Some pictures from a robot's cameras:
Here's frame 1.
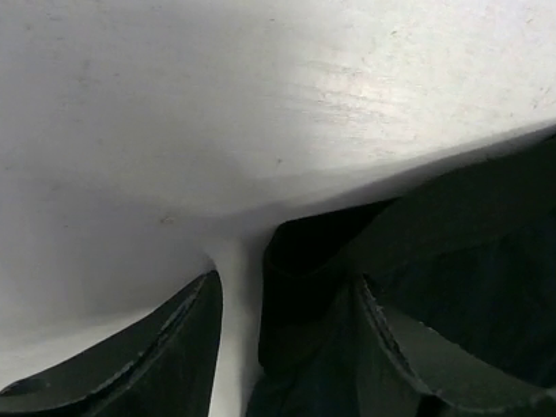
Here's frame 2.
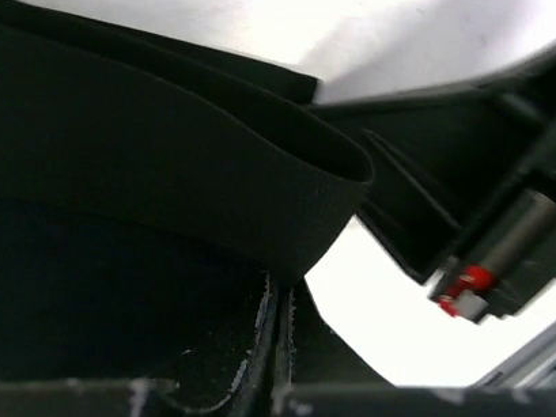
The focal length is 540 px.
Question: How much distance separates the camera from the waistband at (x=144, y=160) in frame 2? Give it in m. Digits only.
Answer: 0.158

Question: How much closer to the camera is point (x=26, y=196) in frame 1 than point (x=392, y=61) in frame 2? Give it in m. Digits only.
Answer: 0.115

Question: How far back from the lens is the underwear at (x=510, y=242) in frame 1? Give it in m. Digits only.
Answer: 0.199

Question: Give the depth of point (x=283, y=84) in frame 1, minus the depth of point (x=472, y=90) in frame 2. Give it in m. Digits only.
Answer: -0.026

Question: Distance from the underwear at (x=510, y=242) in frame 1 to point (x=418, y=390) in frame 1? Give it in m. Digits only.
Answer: 0.149

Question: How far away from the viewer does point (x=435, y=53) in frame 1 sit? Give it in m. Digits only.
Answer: 0.138

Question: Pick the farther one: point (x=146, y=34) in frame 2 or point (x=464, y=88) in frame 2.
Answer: point (x=146, y=34) in frame 2

